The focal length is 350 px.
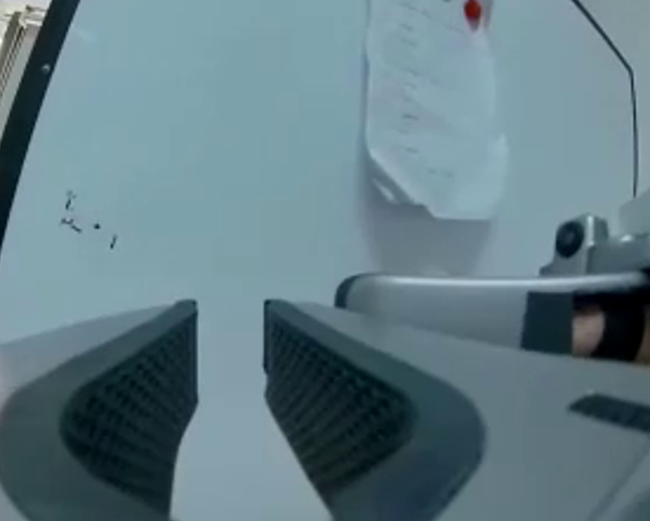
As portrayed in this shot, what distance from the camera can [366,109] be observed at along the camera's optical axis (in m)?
0.296

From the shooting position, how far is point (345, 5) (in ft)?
0.891

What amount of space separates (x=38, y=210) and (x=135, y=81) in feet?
0.380

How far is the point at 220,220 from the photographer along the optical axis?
260mm

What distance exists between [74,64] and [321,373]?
239 mm

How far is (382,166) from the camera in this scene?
11.65 inches

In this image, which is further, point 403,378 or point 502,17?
point 502,17

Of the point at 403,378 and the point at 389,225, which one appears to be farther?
the point at 389,225

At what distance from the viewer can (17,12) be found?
2.659 feet

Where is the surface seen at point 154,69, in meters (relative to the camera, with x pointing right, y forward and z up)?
(-0.118, 0.204, 0.130)

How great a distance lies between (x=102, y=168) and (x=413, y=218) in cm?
28.5

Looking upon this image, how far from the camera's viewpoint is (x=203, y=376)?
0.287m

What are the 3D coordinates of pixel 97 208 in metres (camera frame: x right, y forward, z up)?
(-0.153, 0.211, 0.027)

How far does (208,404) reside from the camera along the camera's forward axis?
0.296 metres

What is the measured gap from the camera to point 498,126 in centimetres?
39.6

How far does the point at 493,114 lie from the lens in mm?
393

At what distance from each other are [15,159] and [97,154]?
58mm

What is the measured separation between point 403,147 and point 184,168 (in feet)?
0.649

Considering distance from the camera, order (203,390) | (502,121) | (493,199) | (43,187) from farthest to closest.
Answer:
1. (502,121)
2. (493,199)
3. (203,390)
4. (43,187)

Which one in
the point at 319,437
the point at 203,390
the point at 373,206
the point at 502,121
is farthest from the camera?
the point at 502,121

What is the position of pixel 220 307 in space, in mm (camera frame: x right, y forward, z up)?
(-79, 279, -39)

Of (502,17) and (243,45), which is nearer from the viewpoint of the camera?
(243,45)

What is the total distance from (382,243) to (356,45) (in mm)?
185
